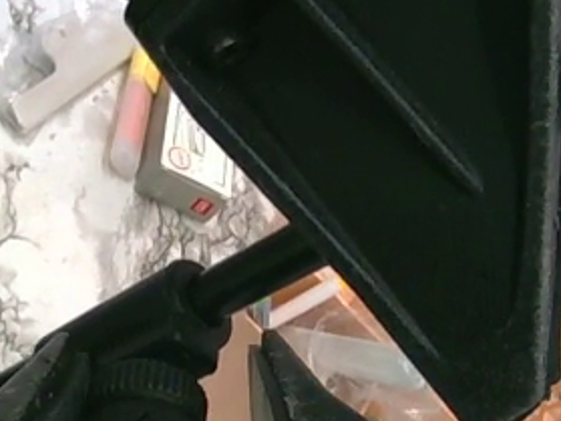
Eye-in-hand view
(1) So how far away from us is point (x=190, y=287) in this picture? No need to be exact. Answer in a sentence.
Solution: Its depth is about 15 cm.
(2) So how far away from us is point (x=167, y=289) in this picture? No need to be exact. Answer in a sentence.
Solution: Its depth is about 15 cm.
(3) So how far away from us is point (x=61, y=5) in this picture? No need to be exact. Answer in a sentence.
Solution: Its depth is about 56 cm.
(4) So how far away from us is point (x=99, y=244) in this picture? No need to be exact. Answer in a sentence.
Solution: Its depth is about 47 cm.
